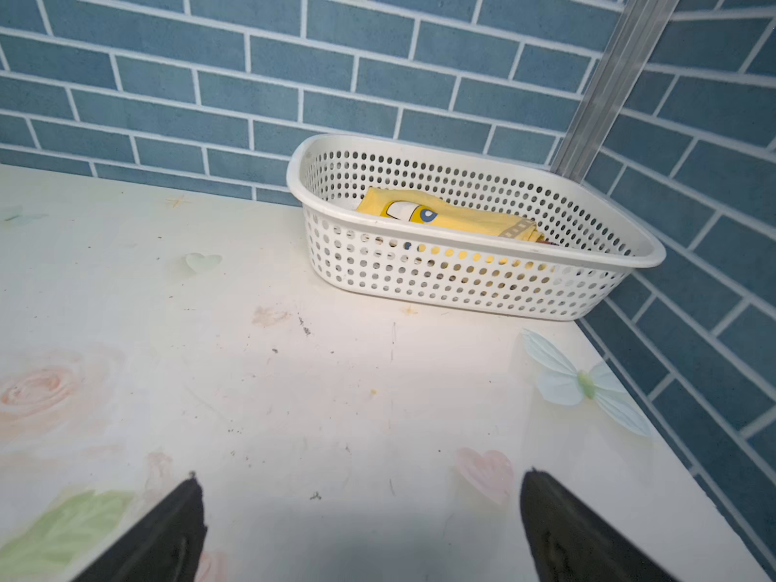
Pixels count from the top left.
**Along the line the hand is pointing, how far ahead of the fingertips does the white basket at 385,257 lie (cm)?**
20.5 cm from the fingertips.

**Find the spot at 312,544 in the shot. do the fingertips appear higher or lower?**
In the shot, the fingertips appear higher than the spot at 312,544.

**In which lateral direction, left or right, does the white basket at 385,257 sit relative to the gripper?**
Hmm, right.

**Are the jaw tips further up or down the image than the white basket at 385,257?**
In the image, the jaw tips appear further down.

